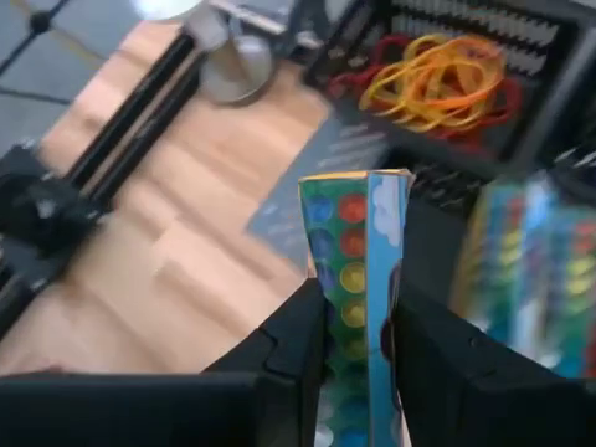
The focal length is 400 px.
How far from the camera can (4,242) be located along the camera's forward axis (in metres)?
0.55

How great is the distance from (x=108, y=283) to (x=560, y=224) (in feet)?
1.63

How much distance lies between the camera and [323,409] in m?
0.09

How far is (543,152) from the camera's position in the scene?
22.2 centimetres

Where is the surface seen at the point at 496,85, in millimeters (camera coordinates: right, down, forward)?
(134, -94, 263)

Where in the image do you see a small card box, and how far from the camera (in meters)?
(358,279), 0.089 meters

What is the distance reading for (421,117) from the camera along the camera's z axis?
0.904ft

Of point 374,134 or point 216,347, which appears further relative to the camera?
point 216,347

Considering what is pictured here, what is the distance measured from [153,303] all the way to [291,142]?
0.25 metres

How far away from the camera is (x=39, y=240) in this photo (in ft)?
1.67

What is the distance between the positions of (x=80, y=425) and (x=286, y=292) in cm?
39.9

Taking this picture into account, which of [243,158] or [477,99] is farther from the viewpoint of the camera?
[243,158]

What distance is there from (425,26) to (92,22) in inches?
45.66

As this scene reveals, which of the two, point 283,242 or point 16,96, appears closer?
point 283,242

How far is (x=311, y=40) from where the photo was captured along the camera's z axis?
0.51 m

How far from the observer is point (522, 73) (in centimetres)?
27.7

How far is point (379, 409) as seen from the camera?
0.09m

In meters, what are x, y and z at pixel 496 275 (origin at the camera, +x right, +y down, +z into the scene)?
(0.079, 0.021, 0.154)
